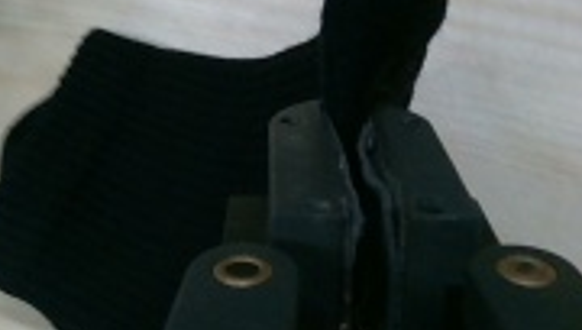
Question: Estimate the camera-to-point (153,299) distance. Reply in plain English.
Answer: The estimated depth of point (153,299) from the camera is 17.6 centimeters.

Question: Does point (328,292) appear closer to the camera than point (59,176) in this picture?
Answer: yes

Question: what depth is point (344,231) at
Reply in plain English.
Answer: From the lens, point (344,231) is about 7.9 centimeters away.

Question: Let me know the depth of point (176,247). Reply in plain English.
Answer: From the lens, point (176,247) is about 17.9 centimeters away.

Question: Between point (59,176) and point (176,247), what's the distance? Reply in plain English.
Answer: The actual distance between point (59,176) and point (176,247) is close to 3.8 centimeters.

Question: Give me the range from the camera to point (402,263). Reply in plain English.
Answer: In camera coordinates, point (402,263) has a depth of 7.8 centimeters.

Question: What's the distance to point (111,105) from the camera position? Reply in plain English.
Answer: Relative to the camera, point (111,105) sits at a depth of 19.2 centimeters.

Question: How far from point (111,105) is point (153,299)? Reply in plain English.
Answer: A straight line from point (153,299) to point (111,105) would be 5.4 centimeters long.

